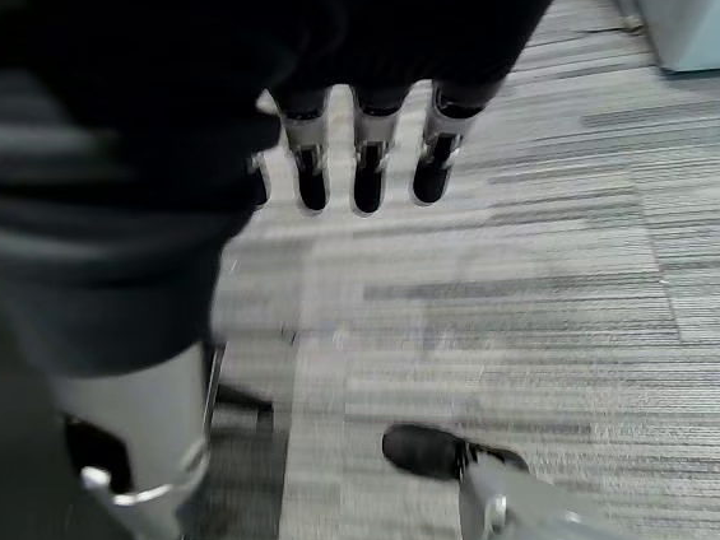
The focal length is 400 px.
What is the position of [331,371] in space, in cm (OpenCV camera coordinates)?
(-4.6, 16.5, 64.0)

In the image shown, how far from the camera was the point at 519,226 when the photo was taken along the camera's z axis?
68.5cm

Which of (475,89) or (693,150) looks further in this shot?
(693,150)

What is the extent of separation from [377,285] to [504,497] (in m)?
0.539

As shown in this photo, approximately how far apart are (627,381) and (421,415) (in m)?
0.277

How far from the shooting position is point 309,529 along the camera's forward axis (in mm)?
548

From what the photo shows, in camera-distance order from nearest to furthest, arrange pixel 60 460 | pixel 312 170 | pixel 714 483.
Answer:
pixel 312 170, pixel 60 460, pixel 714 483

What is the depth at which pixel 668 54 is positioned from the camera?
28.69 inches

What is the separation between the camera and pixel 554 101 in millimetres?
776

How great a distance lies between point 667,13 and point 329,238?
674 millimetres

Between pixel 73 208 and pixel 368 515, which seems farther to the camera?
pixel 368 515

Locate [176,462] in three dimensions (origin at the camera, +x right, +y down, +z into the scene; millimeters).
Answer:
(-38, 40, 79)

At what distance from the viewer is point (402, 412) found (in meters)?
0.594

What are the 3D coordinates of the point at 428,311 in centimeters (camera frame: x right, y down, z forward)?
(11.0, 6.8, 65.2)

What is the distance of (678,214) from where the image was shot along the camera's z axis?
2.098 ft

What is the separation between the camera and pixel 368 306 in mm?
676

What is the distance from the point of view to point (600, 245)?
64.3cm

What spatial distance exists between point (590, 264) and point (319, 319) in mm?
430

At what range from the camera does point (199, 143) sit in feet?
0.161

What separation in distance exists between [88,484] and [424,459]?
518mm

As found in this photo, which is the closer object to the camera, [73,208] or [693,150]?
[73,208]

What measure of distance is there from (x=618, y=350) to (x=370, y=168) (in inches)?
21.92

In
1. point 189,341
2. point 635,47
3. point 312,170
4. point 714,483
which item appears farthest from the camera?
point 635,47
